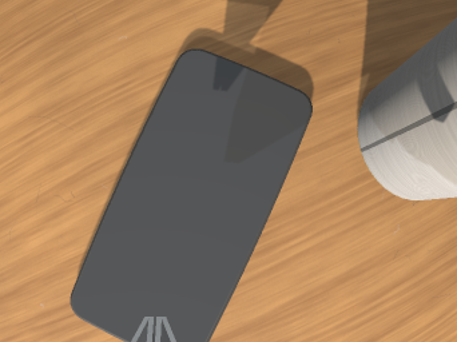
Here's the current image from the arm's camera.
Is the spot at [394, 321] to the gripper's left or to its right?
The answer is right.
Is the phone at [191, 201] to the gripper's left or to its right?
The answer is right.
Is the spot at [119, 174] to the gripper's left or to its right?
The answer is left.
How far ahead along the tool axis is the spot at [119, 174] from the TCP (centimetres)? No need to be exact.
8 cm along the approach axis.
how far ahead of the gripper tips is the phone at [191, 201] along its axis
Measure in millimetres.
About 66 mm along the axis.
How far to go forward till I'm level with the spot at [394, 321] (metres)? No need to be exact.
Approximately 0.03 m.
